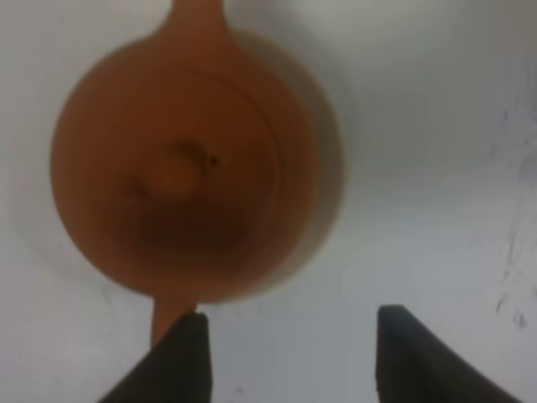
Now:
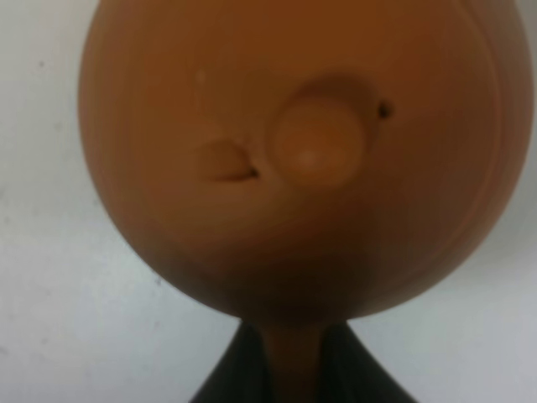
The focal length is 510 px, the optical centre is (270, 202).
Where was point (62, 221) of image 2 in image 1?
[33, 255]
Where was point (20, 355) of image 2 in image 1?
[0, 368]
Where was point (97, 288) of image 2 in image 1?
[61, 306]
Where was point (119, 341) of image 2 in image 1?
[79, 348]
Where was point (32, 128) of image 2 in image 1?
[10, 188]
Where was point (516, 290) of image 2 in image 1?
[366, 276]
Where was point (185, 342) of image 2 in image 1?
[131, 343]
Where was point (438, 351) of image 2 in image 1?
[320, 329]
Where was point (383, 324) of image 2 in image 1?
[278, 312]
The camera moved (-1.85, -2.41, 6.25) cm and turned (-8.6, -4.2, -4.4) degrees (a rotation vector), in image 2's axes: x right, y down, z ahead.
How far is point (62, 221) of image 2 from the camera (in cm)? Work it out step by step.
Same point in image 1: (33, 255)
Lens distortion: small
Without the rotation = (33, 255) rotated by (8.6, 4.2, 4.4) degrees = (77, 162)
Disparity in y = 162 - 221 = -59 px
Pixels from centre = 162 - 202 = -40 px
Depth = (focal length · move down - pixels from centre · move ahead) / disparity = (510 · (-2.41) - (-40) · 6.25) / (-59) = (-1229.1 - (-250)) / (-59) = -979.1 / (-59) = 16.6 cm
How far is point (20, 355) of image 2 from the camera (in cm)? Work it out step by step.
Same point in image 1: (0, 368)
Lens distortion: small
Without the rotation = (0, 368) rotated by (8.6, 4.2, 4.4) degrees = (46, 264)
Disparity in y = 264 - 355 = -91 px
Pixels from centre = 264 - 202 = 62 px
Depth = (focal length · move down - pixels from centre · move ahead) / disparity = (510 · (-2.41) - 62 · 6.25) / (-91) = (-1229.1 - 387.5) / (-91) = -1616.6 / (-91) = 17.8 cm
